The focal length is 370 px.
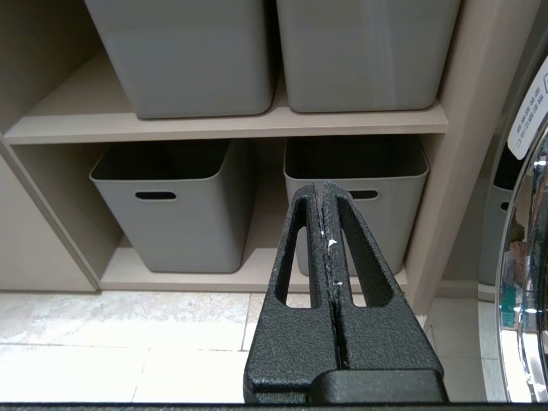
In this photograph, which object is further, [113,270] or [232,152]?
[113,270]

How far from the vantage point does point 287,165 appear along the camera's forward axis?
26.45 inches

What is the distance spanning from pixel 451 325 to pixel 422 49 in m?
0.38

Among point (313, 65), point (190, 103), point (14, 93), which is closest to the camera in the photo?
point (313, 65)

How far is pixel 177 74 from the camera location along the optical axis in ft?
1.81

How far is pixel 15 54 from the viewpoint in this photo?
0.65 meters

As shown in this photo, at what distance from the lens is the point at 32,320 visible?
86.9 cm

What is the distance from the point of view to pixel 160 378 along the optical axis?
739 mm

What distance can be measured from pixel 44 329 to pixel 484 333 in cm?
87.9

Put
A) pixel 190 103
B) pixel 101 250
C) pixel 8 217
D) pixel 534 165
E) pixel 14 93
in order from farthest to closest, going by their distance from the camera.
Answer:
pixel 101 250 > pixel 8 217 > pixel 14 93 > pixel 190 103 > pixel 534 165

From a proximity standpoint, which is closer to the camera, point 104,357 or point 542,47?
point 542,47

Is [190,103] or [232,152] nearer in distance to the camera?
[190,103]

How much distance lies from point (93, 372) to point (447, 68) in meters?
0.85

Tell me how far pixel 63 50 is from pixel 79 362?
0.64 m

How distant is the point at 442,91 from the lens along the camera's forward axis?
54.6 centimetres

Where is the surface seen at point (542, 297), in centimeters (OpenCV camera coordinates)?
(24.8, 8.5, 32.9)

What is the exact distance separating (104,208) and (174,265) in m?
0.23

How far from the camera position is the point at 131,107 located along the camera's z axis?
60.6cm

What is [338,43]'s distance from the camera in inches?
19.51

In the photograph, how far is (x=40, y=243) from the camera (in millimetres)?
779

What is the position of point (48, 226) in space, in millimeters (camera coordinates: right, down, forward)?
(-437, 41, 742)

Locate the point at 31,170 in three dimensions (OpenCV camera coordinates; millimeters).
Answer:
(-433, -63, 683)

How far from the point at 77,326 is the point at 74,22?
65.5 cm
